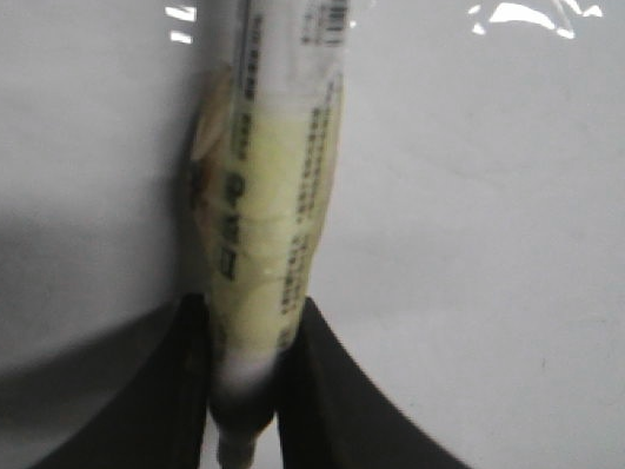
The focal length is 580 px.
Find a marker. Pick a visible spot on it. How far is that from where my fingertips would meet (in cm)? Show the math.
Where the fingertips would meet: pixel (247, 339), depth ≈ 11.6 cm
Marker: pixel (265, 144), depth ≈ 8.3 cm
Forward = object depth − fingertip depth = 8.3 − 11.6 = -3.3 cm
Right of the fingertips ≈ 0.3 cm
Down from the fingertips ≈ -3.7 cm
Distance = √(forward² + right² + down²) = √((-3.3)² + 0.3² + (-3.7)²) = 5.0 cm
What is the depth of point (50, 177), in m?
0.106
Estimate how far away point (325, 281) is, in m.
0.128
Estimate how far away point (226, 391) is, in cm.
10.0
